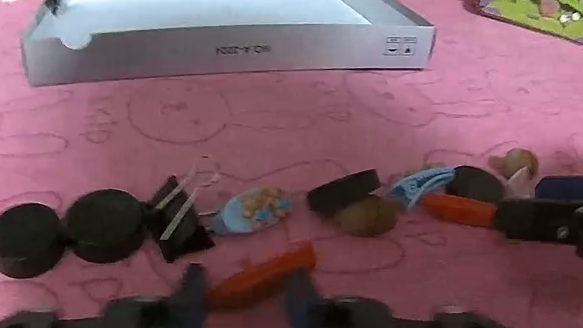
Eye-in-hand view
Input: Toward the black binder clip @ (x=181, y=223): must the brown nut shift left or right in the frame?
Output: left
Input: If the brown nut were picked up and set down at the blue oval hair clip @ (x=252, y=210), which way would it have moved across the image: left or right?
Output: left
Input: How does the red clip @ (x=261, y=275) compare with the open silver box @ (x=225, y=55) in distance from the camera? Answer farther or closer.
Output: closer
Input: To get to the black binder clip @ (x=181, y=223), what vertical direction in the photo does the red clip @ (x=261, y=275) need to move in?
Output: up
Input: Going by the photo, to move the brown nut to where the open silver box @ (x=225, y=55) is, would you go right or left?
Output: left
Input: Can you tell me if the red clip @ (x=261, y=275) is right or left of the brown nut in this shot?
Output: left
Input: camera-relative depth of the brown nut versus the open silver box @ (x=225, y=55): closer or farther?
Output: closer
